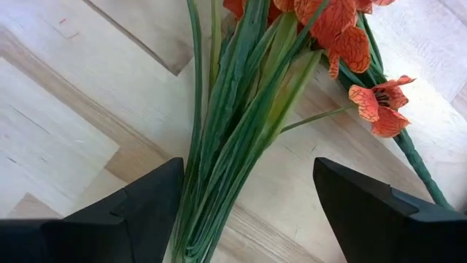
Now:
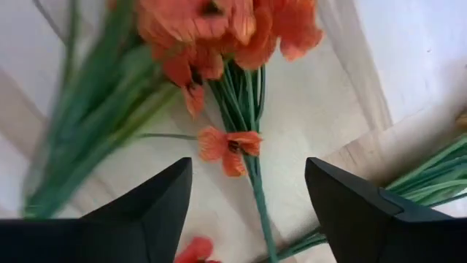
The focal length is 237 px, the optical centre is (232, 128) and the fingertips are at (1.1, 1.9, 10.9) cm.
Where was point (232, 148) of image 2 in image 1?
[381, 102]
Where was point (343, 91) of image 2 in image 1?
[444, 21]
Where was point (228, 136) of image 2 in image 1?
[375, 89]
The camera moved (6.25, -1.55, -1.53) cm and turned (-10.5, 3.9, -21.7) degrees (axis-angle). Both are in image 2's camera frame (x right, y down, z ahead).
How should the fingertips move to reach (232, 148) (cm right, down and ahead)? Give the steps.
In image 1: (381, 102)
Lens distortion: small
Without the rotation = (381, 102) rotated by (10.5, -3.9, 21.7) degrees = (369, 113)
Shift in x = 369 - 232 = 137 px
Pixels from centre = 369 - 232 = 137 px
Depth = (focal length * move right - pixels from centre * move ahead) / shift = (237 * 6.25 - 137 * (-1.53)) / 137 = (1481.25 - (-209.61)) / 137 = 1690.86 / 137 = 12.3 cm
Right of the camera = (x - centre x) * depth / focal length = (232 - 232) * 12.3 / 237 = 0.0 cm
Down from the camera = (y - centre y) * depth / focal length = (148 - 128) * 12.3 / 237 = 1.0 cm
From the fingertips = (right, down, depth) - fingertips = (0.0, 1.0, 12.3) - (1.1, 1.9, 10.9) = (-1.1, -0.9, 1.4) cm
If I closed now, would that point be between the fingertips? no
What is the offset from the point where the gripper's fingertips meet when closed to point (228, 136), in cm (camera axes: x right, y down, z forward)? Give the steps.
In image 1: (375, 89)
Lens distortion: small
Without the rotation = (375, 89) rotated by (10.5, -3.9, 21.7) degrees = (370, 99)
Shift in x = 370 - 228 = 142 px
Pixels from centre = 370 - 232 = 138 px
Depth = (focal length * move right - pixels from centre * move ahead) / shift = (237 * 6.25 - 138 * (-1.53)) / 142 = (1481.25 - (-211.14)) / 142 = 1692.39 / 142 = 11.9 cm
Right of the camera = (x - centre x) * depth / focal length = (228 - 232) * 11.9 / 237 = -0.2 cm
Down from the camera = (y - centre y) * depth / focal length = (136 - 128) * 11.9 / 237 = 0.4 cm
From the fingertips = (right, down, depth) - fingertips = (-0.2, 0.4, 11.9) - (1.1, 1.9, 10.9) = (-1.3, -1.5, 1.0) cm
If I closed now, would that point be between the fingertips? maybe
